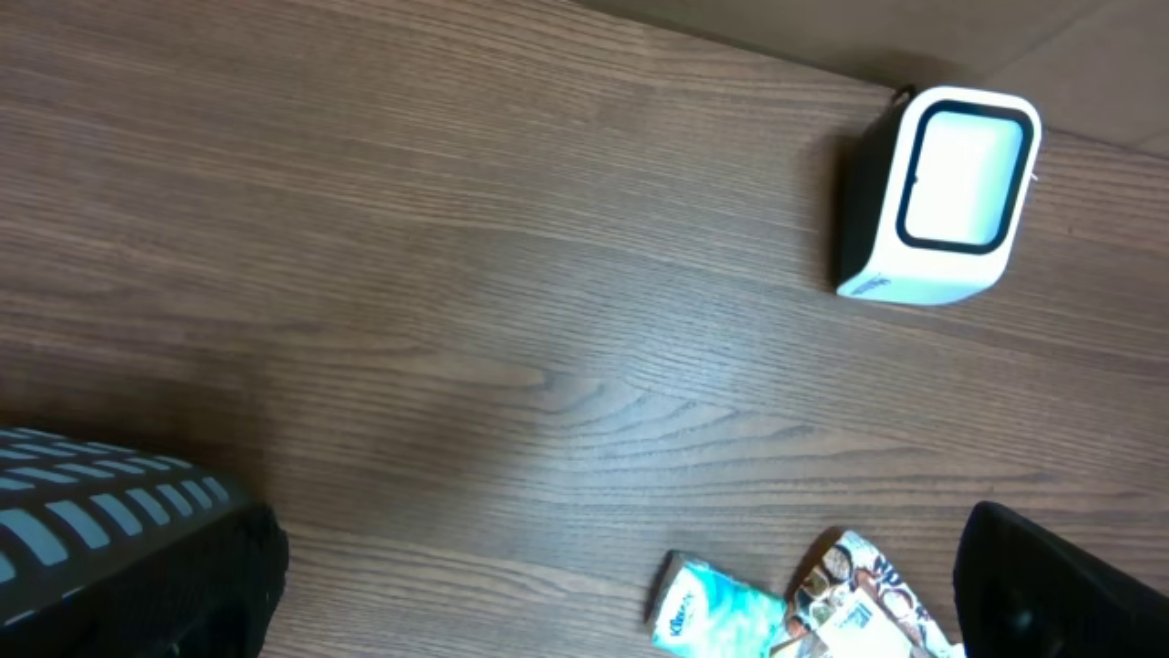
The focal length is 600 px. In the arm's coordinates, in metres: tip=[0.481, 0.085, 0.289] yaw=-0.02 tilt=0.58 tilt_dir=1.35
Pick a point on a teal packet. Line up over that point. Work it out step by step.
Teal packet: at (716, 620)
Spot straight below the gripper: (526, 430)
Gap right in the picture ≈ 0.117 m
Gap up in the picture ≈ -0.113 m
Picture right, in the arm's axes = (cos(yaw), sin(yaw)) = (cos(-0.02), sin(-0.02)) = (1.000, -0.020)
Picture up, in the arm's axes = (-sin(yaw), cos(yaw)) = (0.020, 1.000)
Move = gap right × picture right + gap up × picture up = 0.117 × (1.000, -0.020) + (-0.113) × (0.020, 1.000) = (0.115, -0.115) m
Target = tip + move = (0.481, 0.085) + (0.115, -0.115) = (0.596, -0.030) m
Length of the move = √(0.115² + (-0.115)²) = 0.163 m
Already lined up (within 0.02 m)? 0.163 ≥ 0.02, so no
